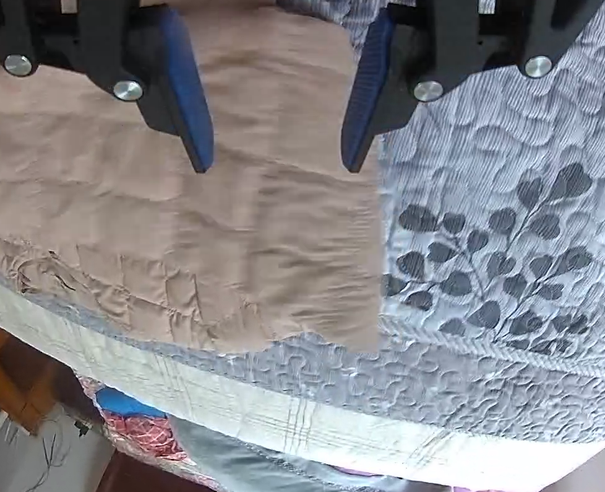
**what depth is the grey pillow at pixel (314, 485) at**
685 mm

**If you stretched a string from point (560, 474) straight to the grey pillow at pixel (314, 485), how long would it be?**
493 mm

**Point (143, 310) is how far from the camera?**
314 mm

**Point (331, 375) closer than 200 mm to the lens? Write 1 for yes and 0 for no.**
0

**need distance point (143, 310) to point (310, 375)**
167 mm

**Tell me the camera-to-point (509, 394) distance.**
303 mm

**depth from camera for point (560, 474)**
406 mm

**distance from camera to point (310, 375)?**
350 mm

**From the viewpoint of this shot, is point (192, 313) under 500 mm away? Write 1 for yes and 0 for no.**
1

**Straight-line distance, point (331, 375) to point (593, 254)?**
248 mm

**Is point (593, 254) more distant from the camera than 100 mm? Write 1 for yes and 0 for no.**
1

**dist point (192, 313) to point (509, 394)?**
300 mm

